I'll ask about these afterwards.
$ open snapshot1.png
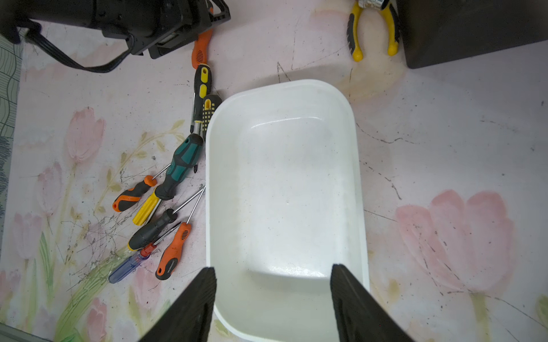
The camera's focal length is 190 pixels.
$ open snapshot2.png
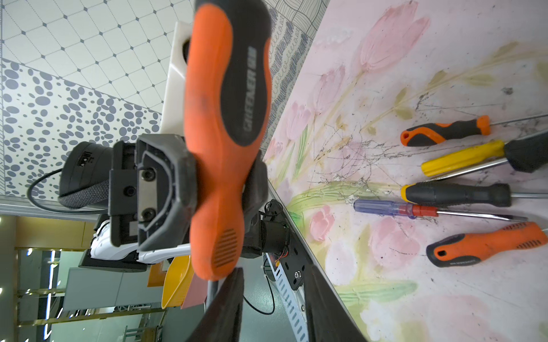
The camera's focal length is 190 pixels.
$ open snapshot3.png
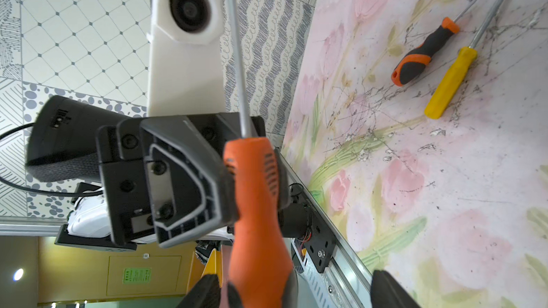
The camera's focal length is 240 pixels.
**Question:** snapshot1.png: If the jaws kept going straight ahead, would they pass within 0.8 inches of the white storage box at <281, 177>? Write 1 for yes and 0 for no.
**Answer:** 0

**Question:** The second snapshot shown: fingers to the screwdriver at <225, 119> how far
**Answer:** 2.9 inches

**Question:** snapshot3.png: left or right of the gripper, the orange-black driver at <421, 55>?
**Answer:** right

